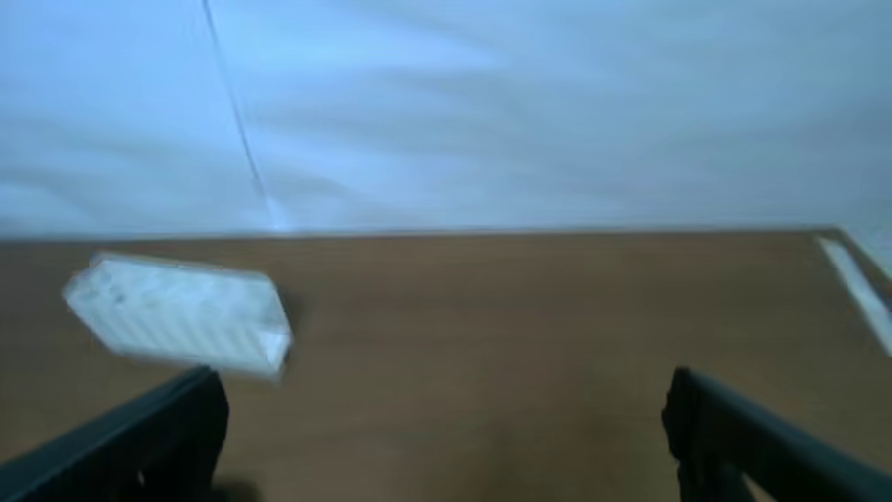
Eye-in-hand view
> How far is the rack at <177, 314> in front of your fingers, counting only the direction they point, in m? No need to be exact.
0.24
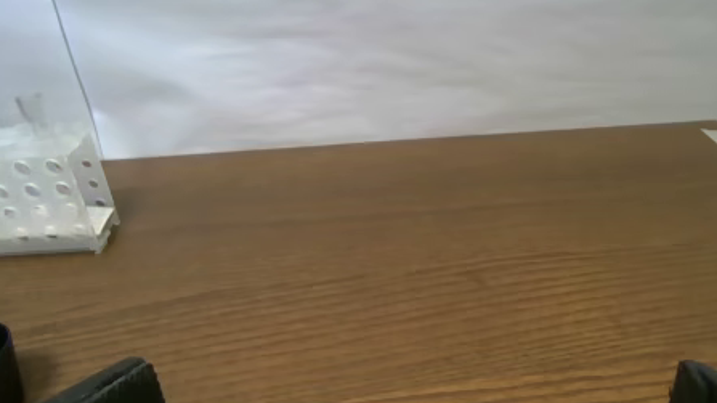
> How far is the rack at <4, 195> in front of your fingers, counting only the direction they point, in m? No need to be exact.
0.26
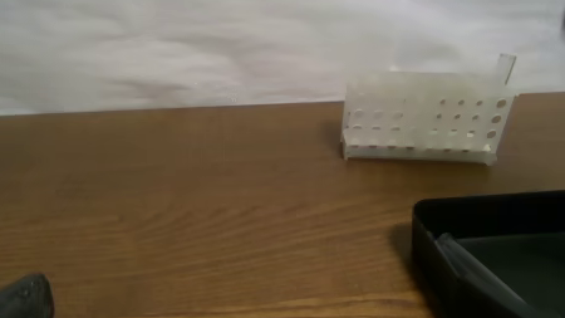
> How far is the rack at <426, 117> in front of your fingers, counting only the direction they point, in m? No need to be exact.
0.38
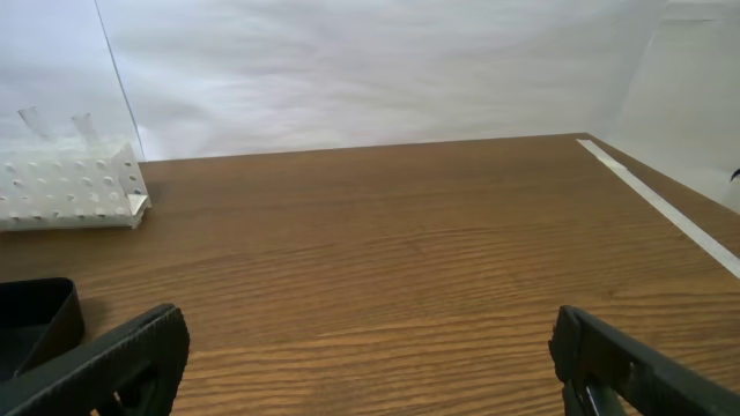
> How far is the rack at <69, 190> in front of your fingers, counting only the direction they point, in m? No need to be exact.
0.26
